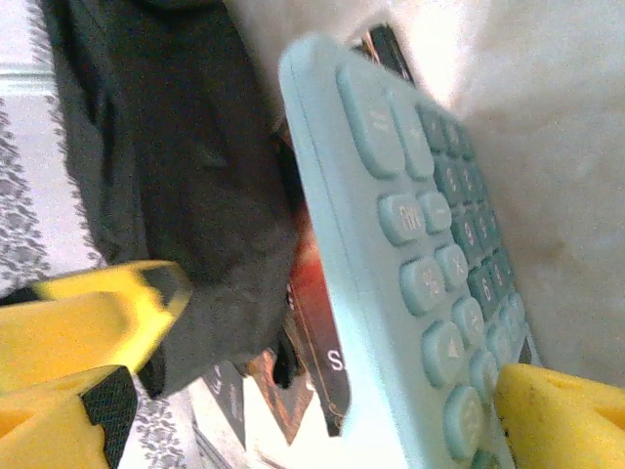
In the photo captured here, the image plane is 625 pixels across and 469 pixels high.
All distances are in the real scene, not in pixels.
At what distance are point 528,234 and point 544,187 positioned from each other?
0.065 feet

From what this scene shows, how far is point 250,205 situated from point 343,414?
0.498 feet

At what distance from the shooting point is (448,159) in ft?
0.42

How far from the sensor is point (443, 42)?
0.16 metres

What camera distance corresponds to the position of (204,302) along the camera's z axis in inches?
8.41

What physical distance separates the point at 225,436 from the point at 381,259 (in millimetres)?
644

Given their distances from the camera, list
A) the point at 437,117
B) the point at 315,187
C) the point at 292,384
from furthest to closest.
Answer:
the point at 292,384, the point at 437,117, the point at 315,187

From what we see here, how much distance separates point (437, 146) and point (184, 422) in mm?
871

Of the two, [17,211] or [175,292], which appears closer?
[175,292]

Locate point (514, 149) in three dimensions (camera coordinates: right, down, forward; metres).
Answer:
(0.079, -0.035, 0.149)

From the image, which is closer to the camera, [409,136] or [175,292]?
[409,136]

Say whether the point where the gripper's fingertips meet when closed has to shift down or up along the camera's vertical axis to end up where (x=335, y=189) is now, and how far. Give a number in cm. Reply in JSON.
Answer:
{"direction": "up", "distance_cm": 4.5}

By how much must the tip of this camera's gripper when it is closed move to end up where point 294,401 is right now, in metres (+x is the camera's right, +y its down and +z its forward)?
(-0.017, 0.110, 0.250)

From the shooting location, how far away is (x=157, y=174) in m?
0.19

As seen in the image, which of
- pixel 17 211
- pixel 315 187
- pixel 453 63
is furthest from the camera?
pixel 17 211

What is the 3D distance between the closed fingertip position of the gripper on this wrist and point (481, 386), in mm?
41

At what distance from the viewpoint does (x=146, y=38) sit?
8.79 inches

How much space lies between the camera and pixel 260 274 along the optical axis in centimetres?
23.2

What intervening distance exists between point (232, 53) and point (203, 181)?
10.1 cm

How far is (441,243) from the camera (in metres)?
0.10

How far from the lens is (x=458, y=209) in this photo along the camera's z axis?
0.12 metres

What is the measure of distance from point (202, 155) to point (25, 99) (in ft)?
2.25

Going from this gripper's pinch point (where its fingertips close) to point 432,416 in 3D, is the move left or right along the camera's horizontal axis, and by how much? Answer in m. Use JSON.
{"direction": "right", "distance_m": 0.023}

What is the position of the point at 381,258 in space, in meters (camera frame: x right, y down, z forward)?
(0.014, 0.004, 0.077)

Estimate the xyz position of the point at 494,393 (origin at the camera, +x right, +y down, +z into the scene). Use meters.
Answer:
(0.046, 0.039, 0.096)

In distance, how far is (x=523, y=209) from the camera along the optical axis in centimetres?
15.1

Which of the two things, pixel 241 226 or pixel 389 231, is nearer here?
pixel 389 231
